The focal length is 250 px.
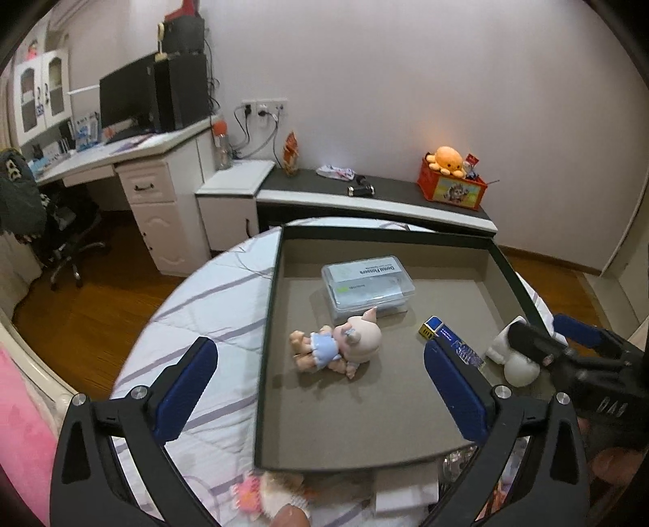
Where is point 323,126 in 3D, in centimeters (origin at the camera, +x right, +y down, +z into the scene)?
(2.4, -71.7, 113.0)

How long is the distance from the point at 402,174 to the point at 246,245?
1196 millimetres

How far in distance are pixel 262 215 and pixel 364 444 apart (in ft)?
3.476

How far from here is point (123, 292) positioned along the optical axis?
1.084 m

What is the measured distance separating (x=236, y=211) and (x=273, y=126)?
503 millimetres

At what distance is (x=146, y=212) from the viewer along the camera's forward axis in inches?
36.10

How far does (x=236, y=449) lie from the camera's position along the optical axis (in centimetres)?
15.0

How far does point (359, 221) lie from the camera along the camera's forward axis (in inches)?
15.09

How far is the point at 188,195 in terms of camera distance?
96.8 centimetres

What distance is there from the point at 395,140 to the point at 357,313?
120.7 centimetres

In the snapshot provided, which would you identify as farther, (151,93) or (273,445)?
(151,93)

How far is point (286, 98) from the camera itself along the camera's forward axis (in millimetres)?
1038

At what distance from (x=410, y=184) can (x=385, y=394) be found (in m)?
1.272

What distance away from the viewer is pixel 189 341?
21.6cm

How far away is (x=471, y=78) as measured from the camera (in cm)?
80.9

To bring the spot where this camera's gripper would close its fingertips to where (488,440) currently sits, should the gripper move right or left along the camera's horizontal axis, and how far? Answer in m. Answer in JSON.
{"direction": "right", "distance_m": 0.045}

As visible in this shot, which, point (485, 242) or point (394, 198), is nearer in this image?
point (485, 242)

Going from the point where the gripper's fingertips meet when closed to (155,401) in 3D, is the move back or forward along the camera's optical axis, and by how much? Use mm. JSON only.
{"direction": "back", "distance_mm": 72}

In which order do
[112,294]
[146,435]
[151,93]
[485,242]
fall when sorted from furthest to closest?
[112,294]
[151,93]
[485,242]
[146,435]

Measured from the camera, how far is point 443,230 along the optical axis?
1053mm

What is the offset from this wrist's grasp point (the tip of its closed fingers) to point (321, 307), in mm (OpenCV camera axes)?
(4, 7, 128)

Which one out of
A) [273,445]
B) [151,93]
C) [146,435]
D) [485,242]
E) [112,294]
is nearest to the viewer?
[146,435]

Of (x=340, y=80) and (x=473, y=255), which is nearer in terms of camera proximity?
(x=473, y=255)

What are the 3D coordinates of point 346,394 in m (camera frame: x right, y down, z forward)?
(0.024, 0.108, 0.192)

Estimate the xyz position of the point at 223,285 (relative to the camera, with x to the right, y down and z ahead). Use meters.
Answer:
(-0.109, 0.021, 0.272)

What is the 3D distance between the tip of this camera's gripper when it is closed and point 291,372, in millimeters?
97

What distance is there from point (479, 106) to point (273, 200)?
3.915 feet
